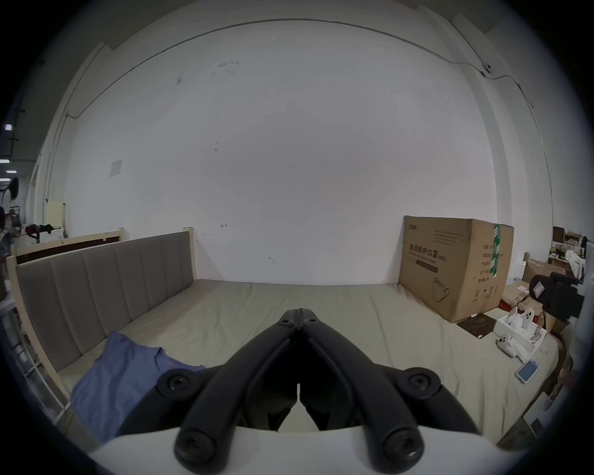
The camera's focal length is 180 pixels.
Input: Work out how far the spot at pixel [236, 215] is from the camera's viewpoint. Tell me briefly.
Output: 111.2 cm from the camera.
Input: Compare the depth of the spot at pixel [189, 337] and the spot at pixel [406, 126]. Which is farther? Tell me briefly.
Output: The spot at pixel [406, 126], it's more distant.
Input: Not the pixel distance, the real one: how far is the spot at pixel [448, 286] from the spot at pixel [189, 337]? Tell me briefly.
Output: About 116.1 cm apart.
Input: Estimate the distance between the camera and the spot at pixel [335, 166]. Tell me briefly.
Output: The spot at pixel [335, 166] sits about 106.6 cm away.
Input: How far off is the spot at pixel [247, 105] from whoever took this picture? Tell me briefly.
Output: I'd say 101.5 cm.
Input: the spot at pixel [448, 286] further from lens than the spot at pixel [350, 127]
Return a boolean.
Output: False
